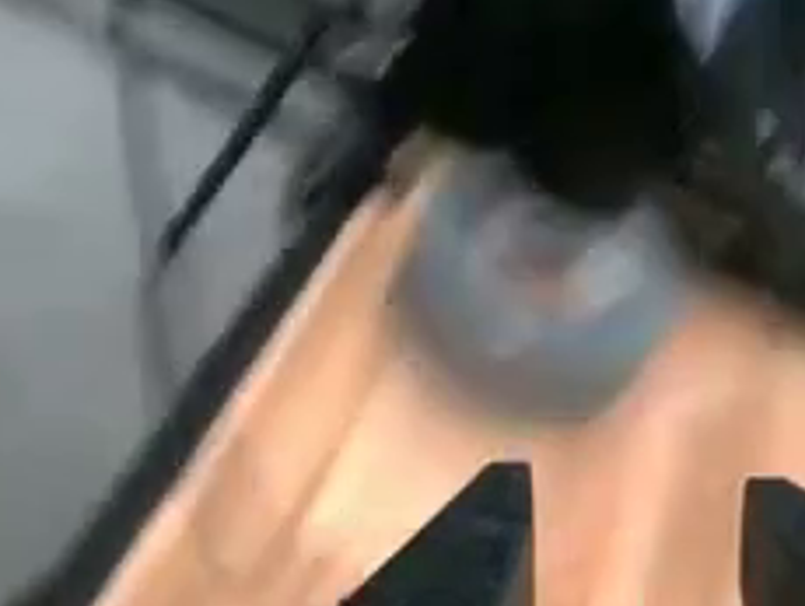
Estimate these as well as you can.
From the lens, the grey tape roll is about 52.0 cm away.
The real width of the grey tape roll is roughly 12.9 cm.
